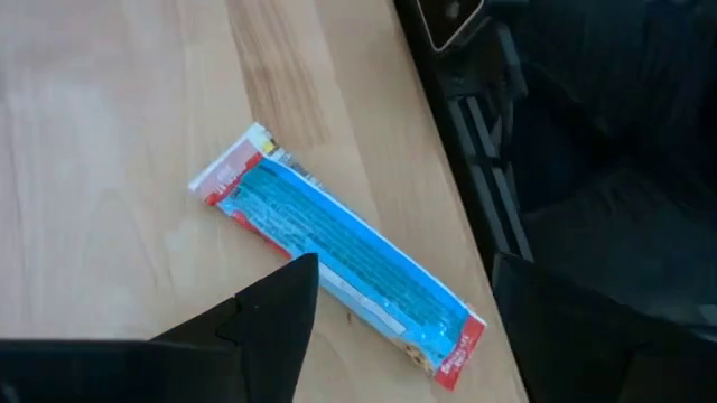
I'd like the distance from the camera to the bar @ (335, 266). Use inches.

6.0 in

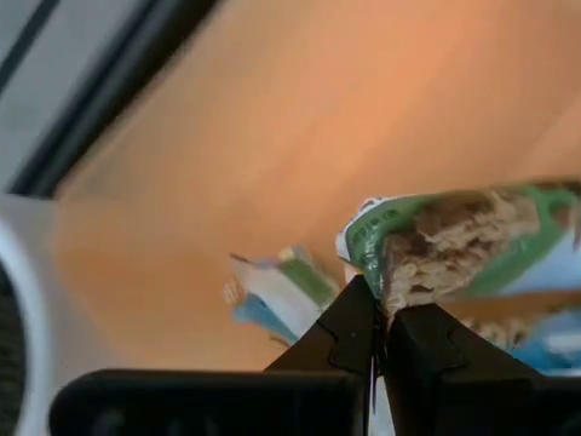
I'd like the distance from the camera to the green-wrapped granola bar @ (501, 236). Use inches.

3.7 in

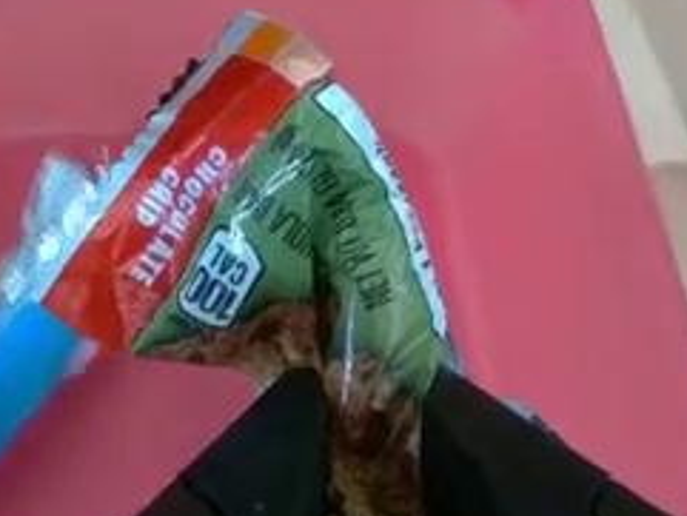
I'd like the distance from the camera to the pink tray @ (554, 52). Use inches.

6.8 in

